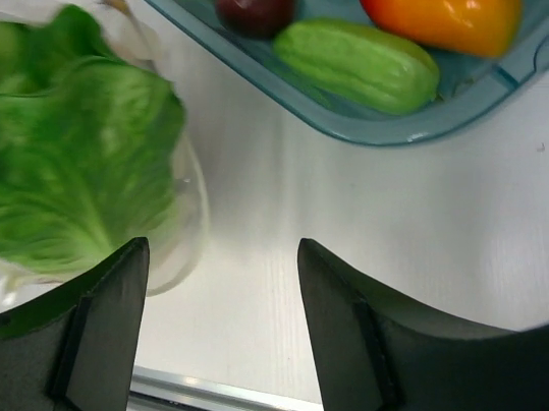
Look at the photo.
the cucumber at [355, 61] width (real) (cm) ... 4.8
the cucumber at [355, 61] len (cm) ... 11.6
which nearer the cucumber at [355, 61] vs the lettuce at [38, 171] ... lettuce
